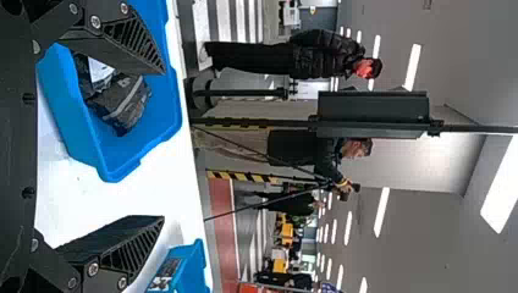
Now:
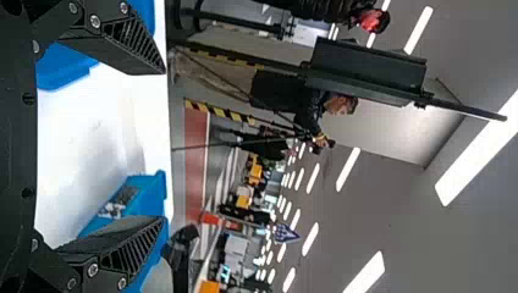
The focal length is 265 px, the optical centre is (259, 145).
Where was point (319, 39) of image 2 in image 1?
[321, 93]
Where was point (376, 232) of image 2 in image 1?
[433, 277]
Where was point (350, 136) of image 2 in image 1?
[374, 176]
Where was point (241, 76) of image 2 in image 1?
[255, 139]
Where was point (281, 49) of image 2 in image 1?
[288, 108]
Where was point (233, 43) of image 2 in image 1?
[244, 111]
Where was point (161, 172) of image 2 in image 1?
[199, 240]
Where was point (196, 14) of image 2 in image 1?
[206, 93]
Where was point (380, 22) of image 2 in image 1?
[373, 68]
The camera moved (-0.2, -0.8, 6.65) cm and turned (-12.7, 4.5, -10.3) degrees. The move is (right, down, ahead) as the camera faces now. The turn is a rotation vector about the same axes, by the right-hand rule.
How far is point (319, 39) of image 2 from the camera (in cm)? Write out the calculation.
Match in image 1: (321, 93)
Lens distortion: small
Corrected for the turn = (321, 93) rotated by (12.7, -4.5, 10.3) degrees = (317, 41)
Shift in x = 317 - 319 = -2 px, too small to triangulate
Depth ≈ 168.4 cm
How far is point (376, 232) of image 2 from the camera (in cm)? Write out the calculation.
Match in image 1: (433, 277)
Lens distortion: small
Corrected for the turn = (433, 277) rotated by (12.7, -4.5, 10.3) degrees = (374, 229)
Shift in y = 229 - 232 = -3 px, too small to triangulate
Depth ≈ 349.5 cm
